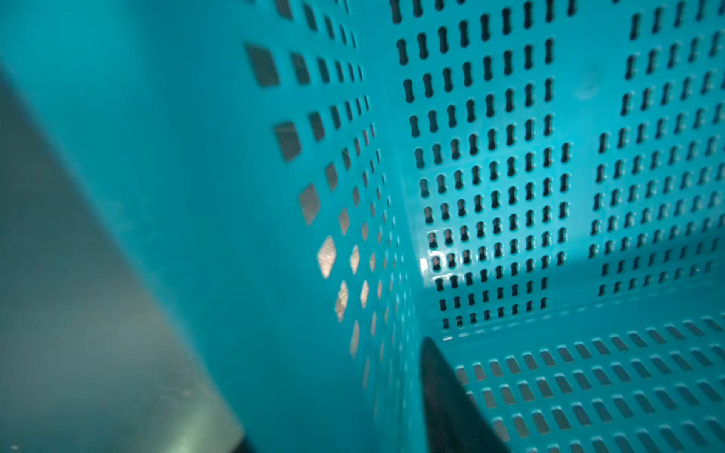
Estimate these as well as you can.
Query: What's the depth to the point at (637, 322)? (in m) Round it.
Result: 0.16
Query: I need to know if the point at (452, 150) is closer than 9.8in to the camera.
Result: yes
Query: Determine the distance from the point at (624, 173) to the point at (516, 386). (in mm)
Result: 126
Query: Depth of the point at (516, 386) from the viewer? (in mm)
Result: 150
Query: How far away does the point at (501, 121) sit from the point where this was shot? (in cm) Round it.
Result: 12
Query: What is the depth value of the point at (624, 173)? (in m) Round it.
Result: 0.13
